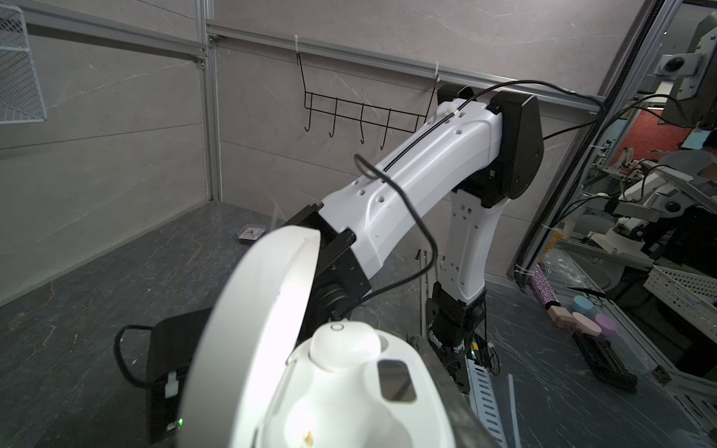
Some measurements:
farther item, the spot at pixel (184, 145) vs the spot at pixel (108, 207) - The spot at pixel (184, 145).
farther item, the spot at pixel (462, 224) vs the spot at pixel (275, 50) - The spot at pixel (275, 50).
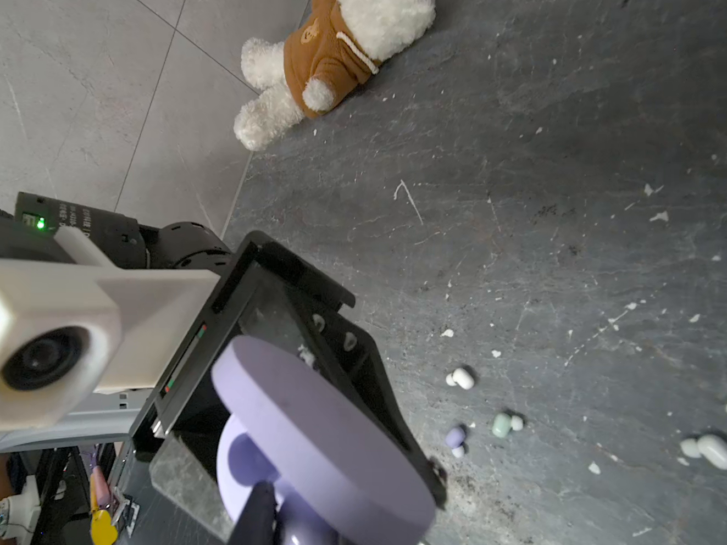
farther item, the spot at pixel (606, 129) vs the spot at pixel (110, 21) - The spot at pixel (110, 21).
farther item, the spot at pixel (700, 138) vs the spot at pixel (28, 92) - The spot at pixel (28, 92).
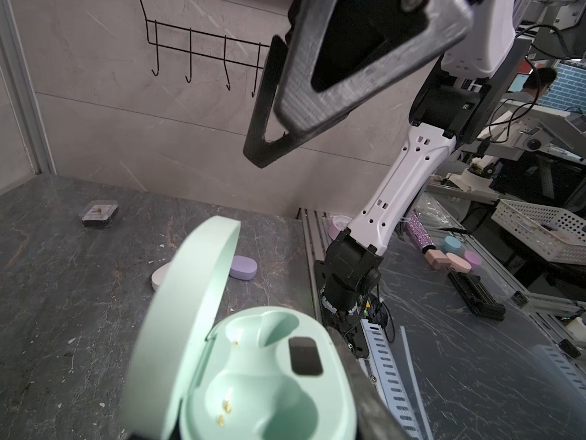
farther item, the spot at pixel (546, 355) vs the spot at pixel (57, 292) - The spot at pixel (546, 355).
farther item, the spot at pixel (70, 387) vs the spot at pixel (158, 17) - The spot at pixel (158, 17).
